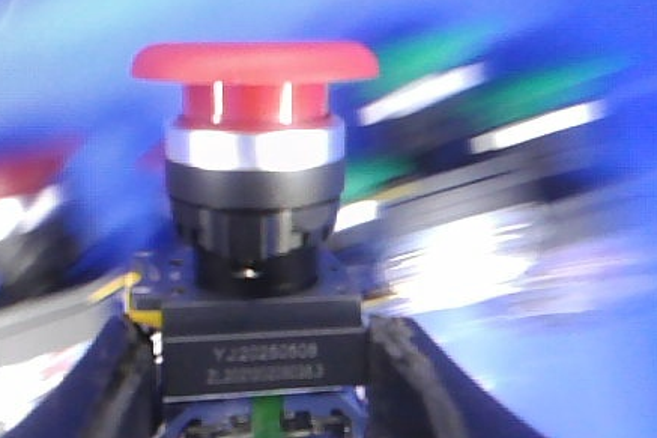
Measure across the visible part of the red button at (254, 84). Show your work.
Physical size: about 1.2 cm
Endpoints: (254, 42), (254, 130)
Size in the image = 130 - 42 = 88 px
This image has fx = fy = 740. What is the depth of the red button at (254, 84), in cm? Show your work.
Distance from the camera = focal length * physical size / size in the image = 740 * 1.2 / 88 = 10.1 cm
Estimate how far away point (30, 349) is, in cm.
20.0
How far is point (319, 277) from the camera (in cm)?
12.0
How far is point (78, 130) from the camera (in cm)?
22.5
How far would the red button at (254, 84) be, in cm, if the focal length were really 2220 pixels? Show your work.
Distance from the camera = focal length * physical size / size in the image = 2220 * 1.2 / 88 = 30.3 cm
